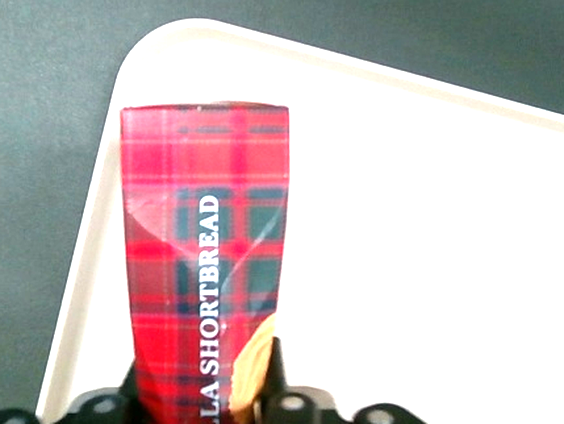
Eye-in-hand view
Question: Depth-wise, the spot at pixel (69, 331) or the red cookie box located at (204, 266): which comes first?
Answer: The red cookie box located at (204, 266).

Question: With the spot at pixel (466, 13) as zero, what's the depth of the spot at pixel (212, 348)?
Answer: Approximately -0.116 metres.

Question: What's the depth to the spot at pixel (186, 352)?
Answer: Approximately 0.115 metres.

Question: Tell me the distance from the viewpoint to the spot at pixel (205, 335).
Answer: Approximately 0.115 metres.

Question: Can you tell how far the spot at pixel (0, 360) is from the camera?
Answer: Approximately 0.208 metres.

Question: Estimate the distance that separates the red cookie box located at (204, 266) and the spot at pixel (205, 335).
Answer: Approximately 0.016 metres.

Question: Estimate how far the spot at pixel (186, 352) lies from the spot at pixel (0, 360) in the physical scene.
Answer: Approximately 0.137 metres.

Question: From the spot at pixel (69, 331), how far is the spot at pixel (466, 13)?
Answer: Approximately 0.222 metres.

